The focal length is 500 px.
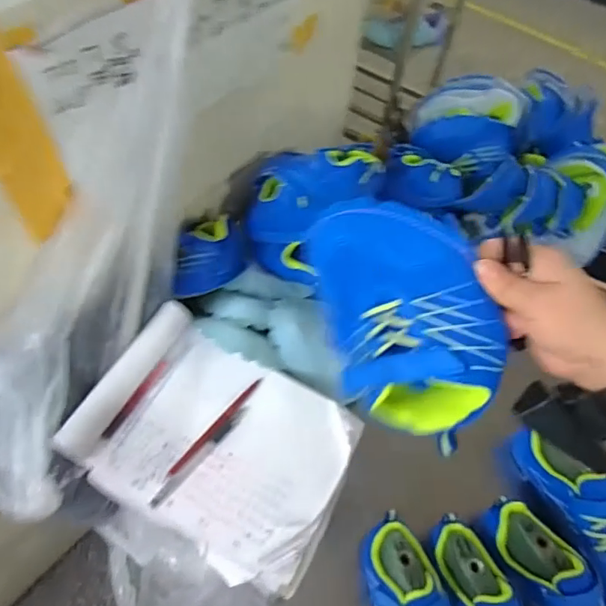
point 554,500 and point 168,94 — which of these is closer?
point 168,94

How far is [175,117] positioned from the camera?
46.6cm

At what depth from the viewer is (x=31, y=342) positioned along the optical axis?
0.437 metres

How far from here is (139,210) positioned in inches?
19.36

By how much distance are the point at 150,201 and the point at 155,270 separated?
0.084 metres

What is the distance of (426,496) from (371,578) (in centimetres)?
33.1

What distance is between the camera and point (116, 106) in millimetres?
452

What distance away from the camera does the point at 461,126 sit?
2.669 feet

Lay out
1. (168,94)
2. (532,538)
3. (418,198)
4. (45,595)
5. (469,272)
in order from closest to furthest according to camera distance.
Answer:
(469,272) < (168,94) < (532,538) < (418,198) < (45,595)

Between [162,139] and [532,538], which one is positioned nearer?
[162,139]

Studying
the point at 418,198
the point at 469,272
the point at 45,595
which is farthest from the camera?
the point at 45,595

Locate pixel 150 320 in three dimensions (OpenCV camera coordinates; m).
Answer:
(-0.176, 0.021, 0.573)

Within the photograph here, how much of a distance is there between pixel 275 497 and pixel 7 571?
81.5cm

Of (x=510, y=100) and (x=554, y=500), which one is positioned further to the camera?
(x=510, y=100)

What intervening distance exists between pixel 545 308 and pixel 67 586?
1.328 metres

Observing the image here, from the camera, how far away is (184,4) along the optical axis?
419 millimetres

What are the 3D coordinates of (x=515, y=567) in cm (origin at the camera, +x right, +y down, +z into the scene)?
(23.0, 28.6, 53.9)

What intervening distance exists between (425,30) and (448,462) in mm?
898

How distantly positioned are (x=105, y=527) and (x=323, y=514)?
17.46 inches

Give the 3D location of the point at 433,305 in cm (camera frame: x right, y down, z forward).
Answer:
(9.2, 0.2, 35.0)

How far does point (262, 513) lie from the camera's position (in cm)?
51.2

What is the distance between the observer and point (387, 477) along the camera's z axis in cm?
86.3

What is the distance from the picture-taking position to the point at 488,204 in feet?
2.578
